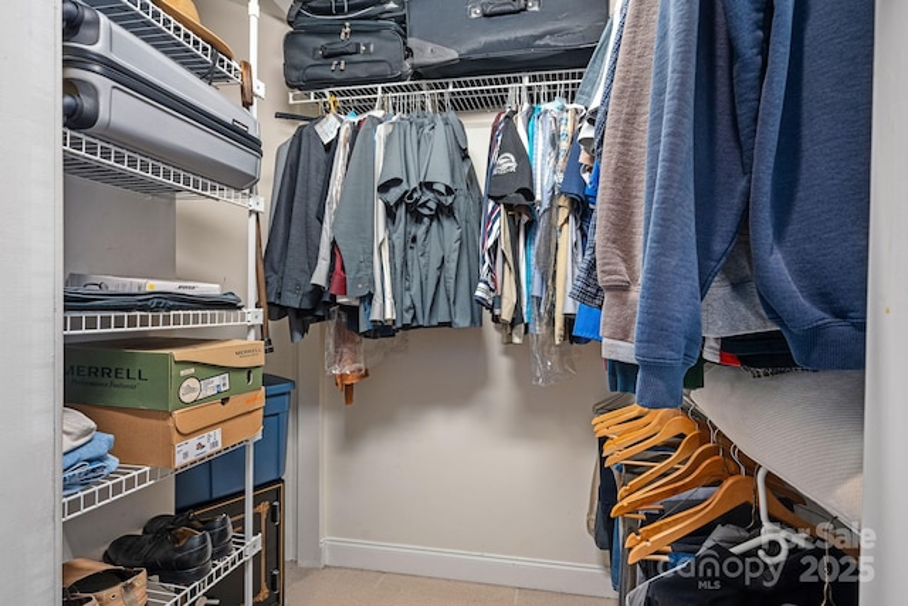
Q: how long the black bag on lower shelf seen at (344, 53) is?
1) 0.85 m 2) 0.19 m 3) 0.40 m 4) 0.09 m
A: 3
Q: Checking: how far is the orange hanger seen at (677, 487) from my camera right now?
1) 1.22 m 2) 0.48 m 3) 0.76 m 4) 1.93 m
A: 1
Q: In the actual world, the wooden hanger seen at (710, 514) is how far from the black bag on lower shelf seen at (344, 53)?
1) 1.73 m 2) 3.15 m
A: 1
